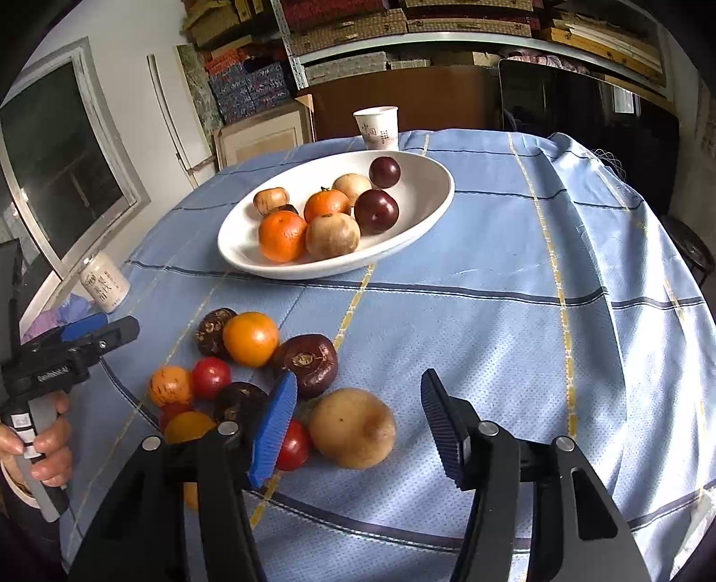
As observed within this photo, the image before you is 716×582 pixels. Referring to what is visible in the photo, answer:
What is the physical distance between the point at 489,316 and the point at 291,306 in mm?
153

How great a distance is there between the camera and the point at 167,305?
0.269 m

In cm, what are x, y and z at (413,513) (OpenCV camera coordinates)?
(2.7, 10.4, 10.7)

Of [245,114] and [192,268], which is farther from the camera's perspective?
[245,114]

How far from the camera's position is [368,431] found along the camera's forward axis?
11.9cm

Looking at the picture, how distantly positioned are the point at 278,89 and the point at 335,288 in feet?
4.909

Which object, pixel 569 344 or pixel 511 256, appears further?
pixel 511 256

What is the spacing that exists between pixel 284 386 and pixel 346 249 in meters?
0.138

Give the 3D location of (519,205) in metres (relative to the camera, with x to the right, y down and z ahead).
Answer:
(0.178, -0.111, 0.257)

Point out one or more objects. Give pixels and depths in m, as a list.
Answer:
- tan pear (353, 427): 0.120 m
- tabletop (492, 278): 0.198 m

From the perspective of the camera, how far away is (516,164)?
33.3 centimetres

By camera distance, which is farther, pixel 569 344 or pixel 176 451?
pixel 569 344

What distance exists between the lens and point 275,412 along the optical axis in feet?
0.284

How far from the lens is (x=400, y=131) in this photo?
106.9 centimetres

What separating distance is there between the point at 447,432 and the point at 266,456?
0.184ft

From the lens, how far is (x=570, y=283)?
0.572 feet

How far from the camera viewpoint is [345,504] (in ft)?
0.382

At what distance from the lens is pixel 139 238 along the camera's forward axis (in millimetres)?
1035
